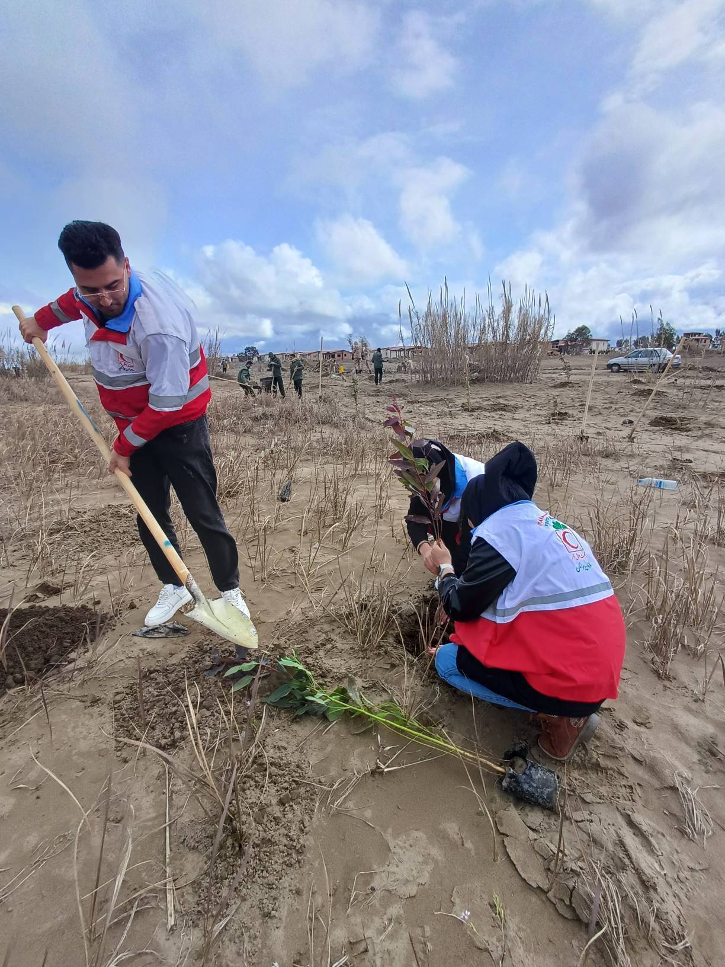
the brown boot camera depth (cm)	168
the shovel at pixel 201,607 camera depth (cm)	196
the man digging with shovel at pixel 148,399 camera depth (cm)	192
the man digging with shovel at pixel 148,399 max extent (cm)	156
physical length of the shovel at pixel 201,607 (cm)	154
